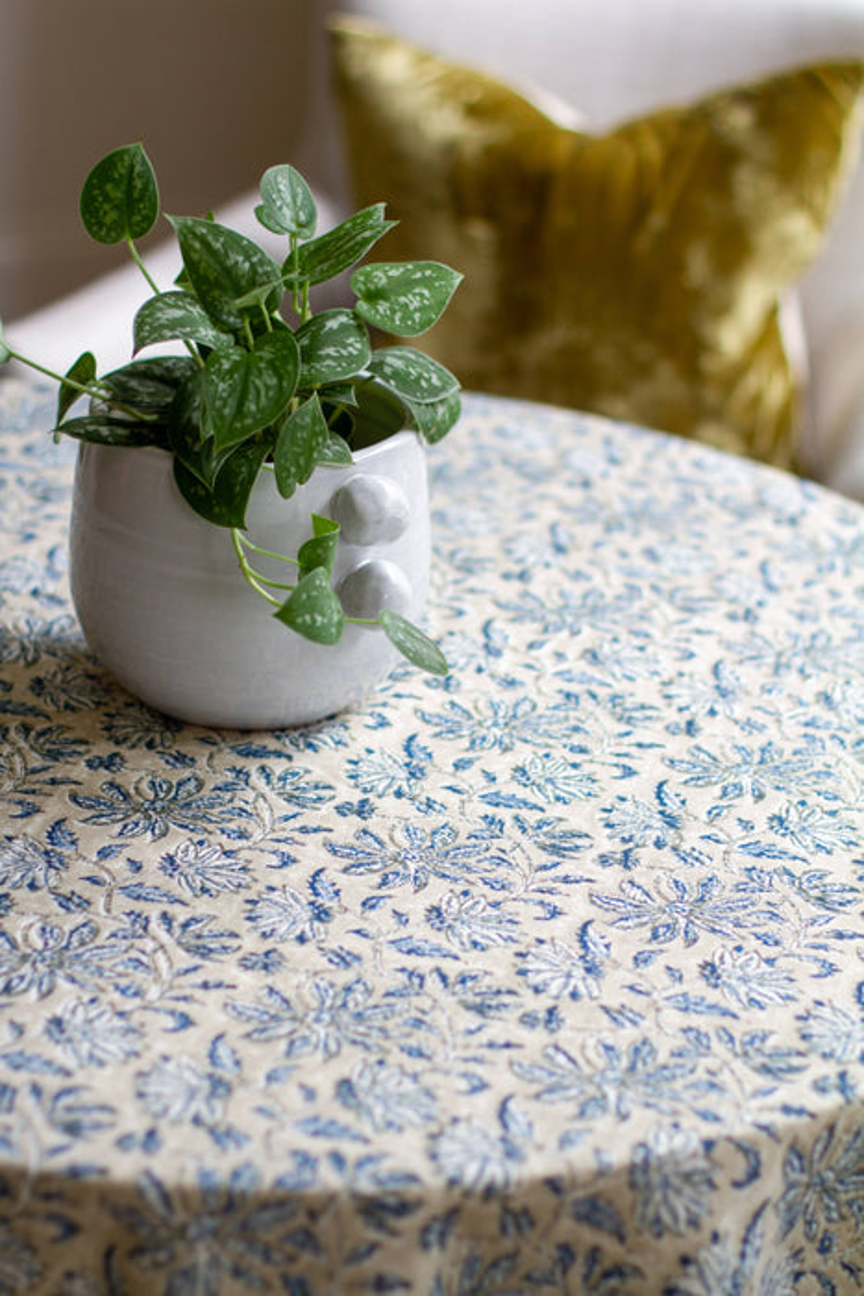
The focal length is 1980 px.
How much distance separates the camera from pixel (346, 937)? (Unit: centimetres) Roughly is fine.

78

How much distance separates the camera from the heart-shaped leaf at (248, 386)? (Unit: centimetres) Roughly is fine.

78

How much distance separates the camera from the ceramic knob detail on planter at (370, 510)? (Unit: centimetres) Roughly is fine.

84

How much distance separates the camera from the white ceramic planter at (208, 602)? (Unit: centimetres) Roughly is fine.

85

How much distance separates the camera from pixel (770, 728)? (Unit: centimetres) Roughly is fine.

95

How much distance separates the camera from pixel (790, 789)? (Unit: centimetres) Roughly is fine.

90

